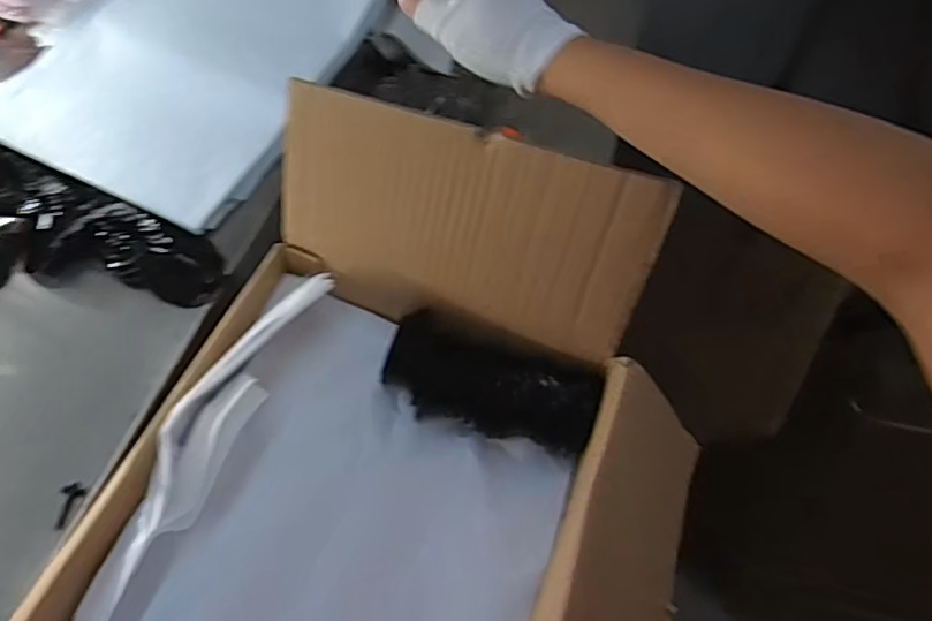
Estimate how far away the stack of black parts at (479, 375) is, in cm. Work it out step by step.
Edges: (388, 351), (596, 420)
True size ≈ 16.5 cm
Apparent size = √((596 - 388)² + (420 - 351)²) = 219 px
Focal length ≈ 650 px
Depth = focal length · true size / apparent size = 650 · 16.5 / 219 = 49.0 cm
